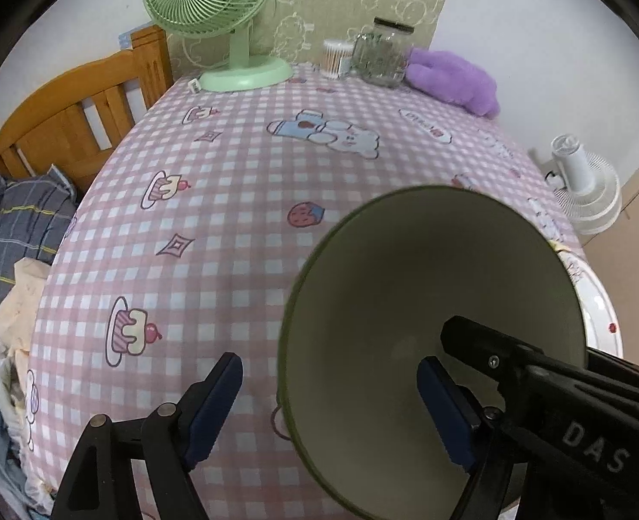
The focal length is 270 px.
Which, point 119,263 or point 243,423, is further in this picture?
point 119,263

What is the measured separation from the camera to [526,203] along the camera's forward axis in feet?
0.94

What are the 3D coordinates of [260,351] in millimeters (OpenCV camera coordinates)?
(-38, 58, 159)

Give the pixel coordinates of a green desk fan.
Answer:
(240, 41)

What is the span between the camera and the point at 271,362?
157 mm

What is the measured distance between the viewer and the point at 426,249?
4.17 inches

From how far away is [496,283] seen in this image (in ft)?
0.35

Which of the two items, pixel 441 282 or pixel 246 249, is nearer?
pixel 441 282

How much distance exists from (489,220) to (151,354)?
0.692ft

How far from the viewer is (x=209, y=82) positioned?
345mm

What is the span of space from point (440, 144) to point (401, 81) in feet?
0.65

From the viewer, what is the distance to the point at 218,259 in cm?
19.0

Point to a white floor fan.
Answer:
(588, 182)

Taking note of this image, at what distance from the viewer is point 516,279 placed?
9.8cm

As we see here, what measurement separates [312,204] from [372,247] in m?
0.14

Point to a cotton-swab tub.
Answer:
[337,57]

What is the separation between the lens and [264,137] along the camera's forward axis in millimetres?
276

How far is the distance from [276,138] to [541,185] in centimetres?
44.3

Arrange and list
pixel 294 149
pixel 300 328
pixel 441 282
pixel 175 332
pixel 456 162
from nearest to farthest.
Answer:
pixel 300 328 → pixel 441 282 → pixel 175 332 → pixel 294 149 → pixel 456 162

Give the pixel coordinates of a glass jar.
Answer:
[381,53]

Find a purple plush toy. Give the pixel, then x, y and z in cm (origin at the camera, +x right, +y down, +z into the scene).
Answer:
(455, 84), at (25.8, -35.3, 38.4)

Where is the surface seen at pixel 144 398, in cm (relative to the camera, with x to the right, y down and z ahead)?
(-11.9, 8.9, 13.0)
